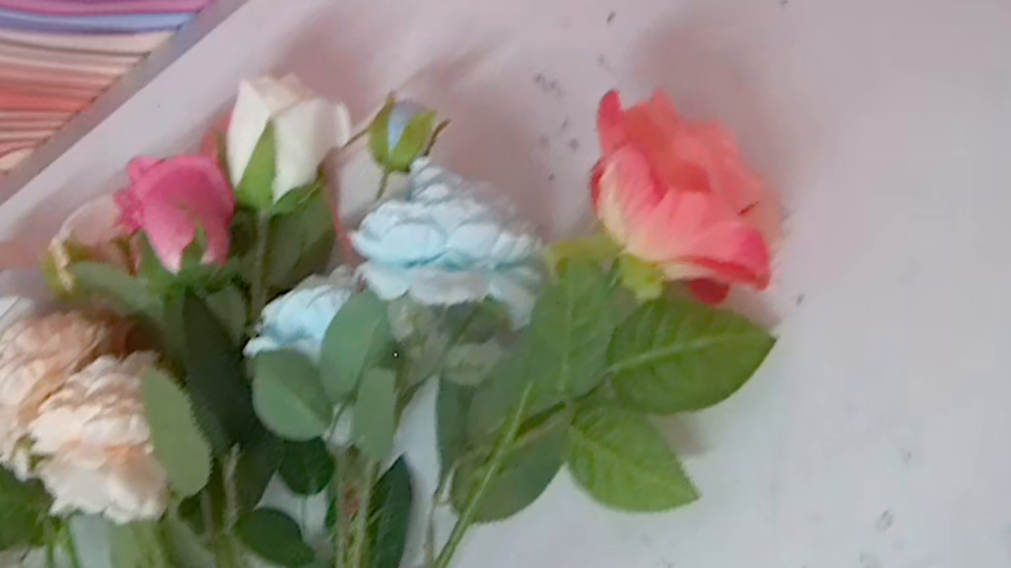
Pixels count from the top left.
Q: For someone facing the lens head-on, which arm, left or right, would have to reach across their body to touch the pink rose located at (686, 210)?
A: right
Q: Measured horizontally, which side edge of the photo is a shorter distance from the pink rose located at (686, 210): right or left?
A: right
